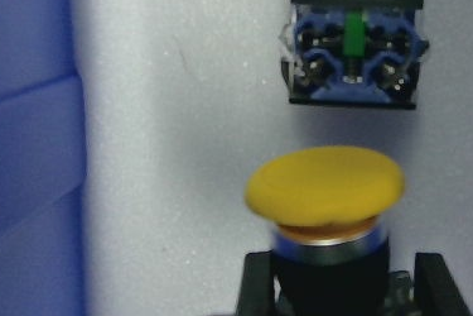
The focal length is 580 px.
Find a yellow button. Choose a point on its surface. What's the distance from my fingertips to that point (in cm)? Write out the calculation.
Where the fingertips would meet: at (352, 287), depth ≈ 16.0 cm
Yellow button: at (324, 185), depth ≈ 14.1 cm
Forward = object depth − fingertip depth = 14.1 − 16.0 = -1.9 cm
Right of the fingertips ≈ -0.8 cm
Down from the fingertips ≈ -3.1 cm
Total distance = √(forward² + right² + down²) = √((-1.9)² + (-0.8)² + (-3.1)²) = 3.7 cm
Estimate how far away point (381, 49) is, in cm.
14.5
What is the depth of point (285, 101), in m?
0.18
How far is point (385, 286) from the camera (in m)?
0.15
